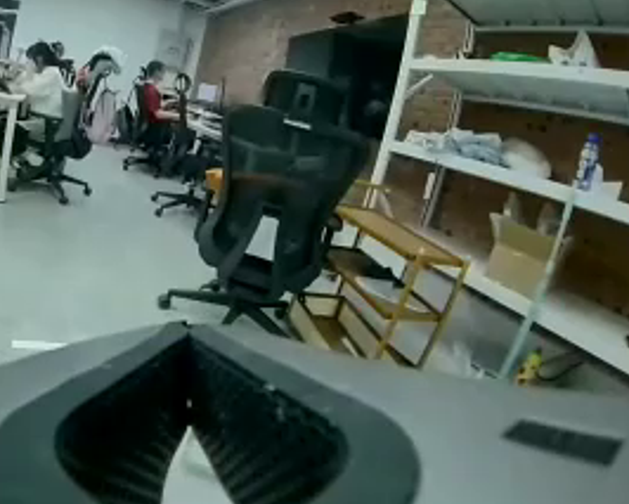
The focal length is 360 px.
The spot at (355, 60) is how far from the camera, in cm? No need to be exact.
205 centimetres

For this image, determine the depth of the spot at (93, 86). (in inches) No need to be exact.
77 inches

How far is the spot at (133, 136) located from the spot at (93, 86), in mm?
1679 millimetres

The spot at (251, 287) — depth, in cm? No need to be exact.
139 centimetres

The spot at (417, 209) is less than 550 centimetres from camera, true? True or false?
true

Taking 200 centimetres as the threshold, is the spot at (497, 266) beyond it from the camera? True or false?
false

